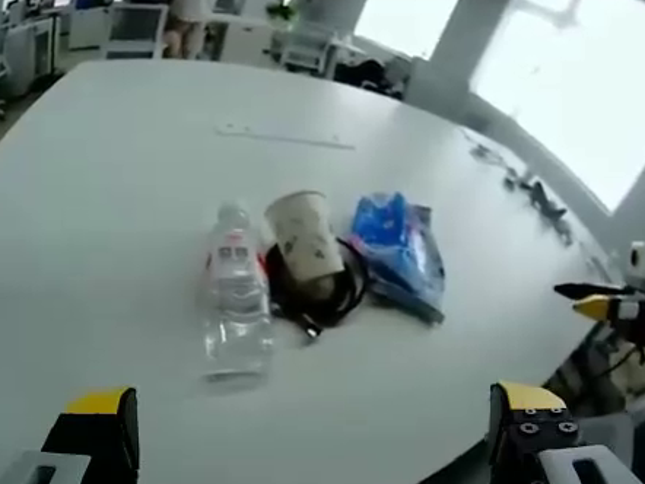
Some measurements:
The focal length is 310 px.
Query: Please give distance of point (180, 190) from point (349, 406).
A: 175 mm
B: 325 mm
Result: B
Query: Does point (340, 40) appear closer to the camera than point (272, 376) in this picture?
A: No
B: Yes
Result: A
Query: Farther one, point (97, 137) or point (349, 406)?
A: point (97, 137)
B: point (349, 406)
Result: A
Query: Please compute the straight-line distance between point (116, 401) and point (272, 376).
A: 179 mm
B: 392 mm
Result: A
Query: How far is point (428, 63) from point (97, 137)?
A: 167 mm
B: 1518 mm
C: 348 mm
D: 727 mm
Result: B
